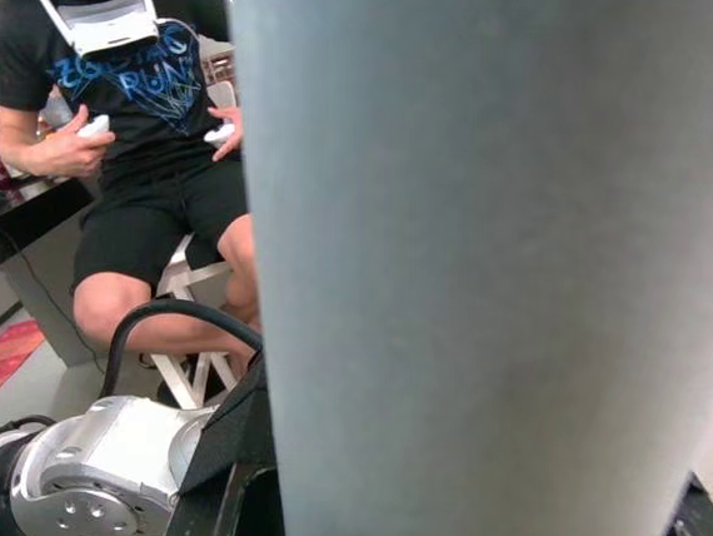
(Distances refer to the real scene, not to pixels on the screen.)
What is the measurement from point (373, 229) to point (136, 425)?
0.759ft

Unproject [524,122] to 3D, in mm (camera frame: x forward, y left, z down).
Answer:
(44, -15, -13)

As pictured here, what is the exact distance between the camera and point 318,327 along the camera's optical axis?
0.06 metres

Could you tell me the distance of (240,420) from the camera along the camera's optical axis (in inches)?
2.83

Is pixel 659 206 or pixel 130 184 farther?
pixel 130 184

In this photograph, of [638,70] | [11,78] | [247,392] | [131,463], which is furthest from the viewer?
[11,78]

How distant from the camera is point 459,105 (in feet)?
0.15

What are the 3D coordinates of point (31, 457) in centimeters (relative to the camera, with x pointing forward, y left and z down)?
(24.5, 15.4, 9.0)

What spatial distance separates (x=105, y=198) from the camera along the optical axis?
3.723 ft

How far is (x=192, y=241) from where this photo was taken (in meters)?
1.14

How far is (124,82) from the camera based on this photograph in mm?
1034

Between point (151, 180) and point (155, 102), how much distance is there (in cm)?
17.5

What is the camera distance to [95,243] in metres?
1.04

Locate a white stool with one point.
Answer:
(176, 381)

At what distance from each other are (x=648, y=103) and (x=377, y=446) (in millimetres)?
44

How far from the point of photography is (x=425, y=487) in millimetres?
58

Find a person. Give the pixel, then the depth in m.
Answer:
[128, 123], 1.076 m

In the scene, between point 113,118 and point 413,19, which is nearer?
point 413,19

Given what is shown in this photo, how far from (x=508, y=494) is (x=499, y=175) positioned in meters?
0.04
